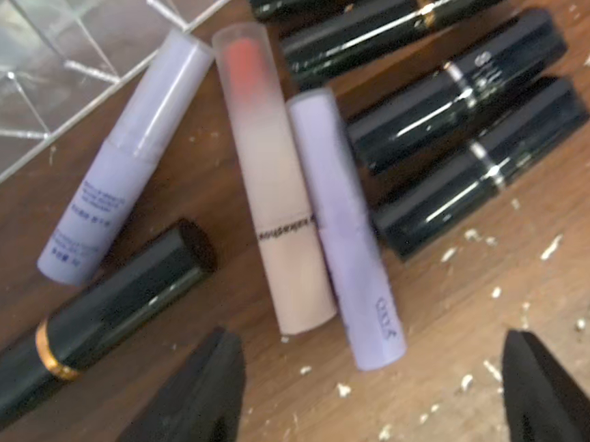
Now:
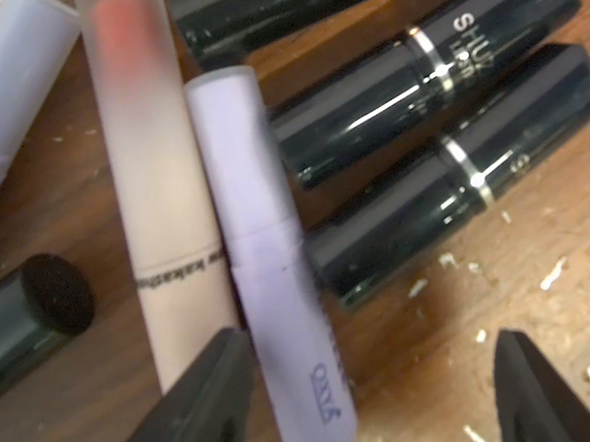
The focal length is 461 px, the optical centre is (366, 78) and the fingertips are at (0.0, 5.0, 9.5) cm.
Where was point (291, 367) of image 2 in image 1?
[361, 299]
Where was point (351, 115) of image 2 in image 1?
[402, 124]
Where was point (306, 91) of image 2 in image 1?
[371, 106]
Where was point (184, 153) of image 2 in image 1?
[287, 148]
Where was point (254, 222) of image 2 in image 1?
[334, 198]
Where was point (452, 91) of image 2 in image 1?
[474, 107]
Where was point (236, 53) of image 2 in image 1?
[322, 79]
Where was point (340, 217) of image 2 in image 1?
[394, 197]
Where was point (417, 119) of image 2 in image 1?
[450, 127]
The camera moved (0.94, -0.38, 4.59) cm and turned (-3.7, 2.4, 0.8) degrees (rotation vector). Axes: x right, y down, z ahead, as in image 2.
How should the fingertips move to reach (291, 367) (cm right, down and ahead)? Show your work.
In image 1: (361, 299)
Lens distortion: small
With the camera's turn undone = (361, 299) rotated by (3.7, -2.4, -0.8) degrees = (345, 264)
Disparity in y = 264 - 367 = -103 px
Pixels from centre = 264 - 78 = 186 px
Depth = (focal length × move down - pixels from centre × move ahead) / disparity = (461 × (-0.38) - 186 × 4.59) / (-103) = (-175.18 - 853.74) / (-103) = -1028.92 / (-103) = 10.0 cm
Right of the camera ≈ -1.6 cm
Down from the camera ≈ 5.9 cm
Offset = (right, down, depth) - fingertips = (-1.6, 5.9, 10.0) - (0.0, 5.0, 9.5) = (-1.6, 0.9, 0.5) cm
Between the fingers? yes
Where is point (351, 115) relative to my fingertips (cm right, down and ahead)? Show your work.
In image 1: (402, 124)
Lens distortion: small
With the camera's turn undone = (402, 124) rotated by (3.7, -2.4, -0.8) degrees = (383, 94)
Disparity in x = 383 - 351 = 32 px
Pixels from centre = 383 - 366 = 17 px
Depth = (focal length × move right - pixels from centre × move ahead) / disparity = (461 × 0.94 - 17 × 4.59) / 32 = (433.34 - 78.03) / 32 = 355.31 / 32 = 11.1 cm
Right of the camera = (x - centre x) × depth / focal length = (351 - 366) × 11.1 / 461 = -0.4 cm
Down from the camera = (y - centre y) × depth / focal length = (115 - 78) × 11.1 / 461 = 0.9 cm
Offset = (right, down, depth) - fingertips = (-0.4, 0.9, 11.1) - (0.0, 5.0, 9.5) = (-0.4, -4.1, 1.6) cm
Between the fingers? no
